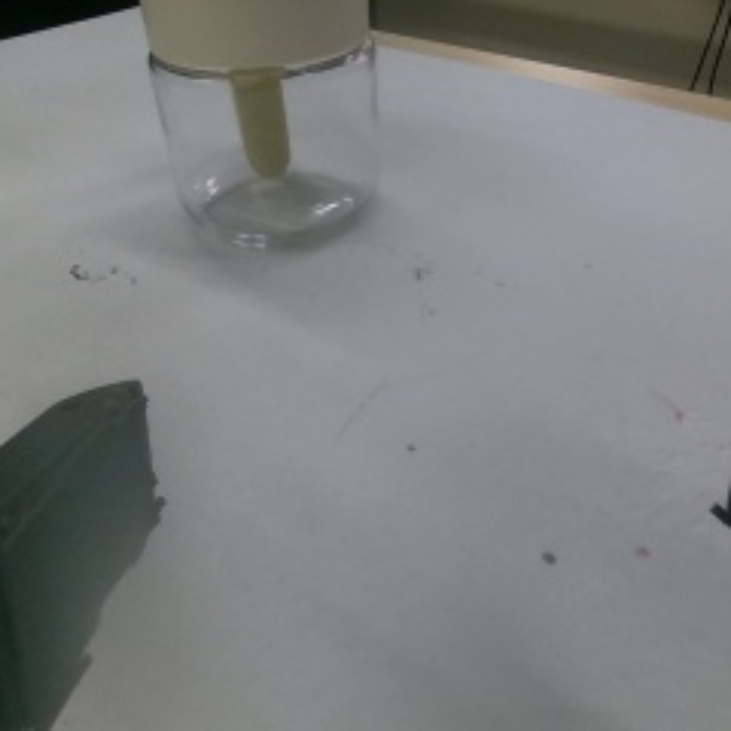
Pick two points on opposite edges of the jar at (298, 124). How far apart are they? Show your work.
True size ~ 8.0 cm
Edge pixels: (162, 124), (376, 124)
Size in pixels = 376 - 162 = 214 px
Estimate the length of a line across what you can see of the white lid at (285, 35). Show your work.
True size ~ 7.2 cm
Edge pixels: (150, 35), (363, 35)
Size in pixels = 363 - 150 = 213 px
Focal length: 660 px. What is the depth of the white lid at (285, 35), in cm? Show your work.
Distance from the camera = focal length * true size / size in pixels = 660 * 7.2 / 213 = 22.3 cm
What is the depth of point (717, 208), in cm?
28.0
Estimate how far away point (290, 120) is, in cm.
23.3
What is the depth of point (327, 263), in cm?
25.4
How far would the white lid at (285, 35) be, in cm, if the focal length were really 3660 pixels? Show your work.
Distance from the camera = focal length * true size / size in pixels = 3660 * 7.2 / 213 = 123.7 cm
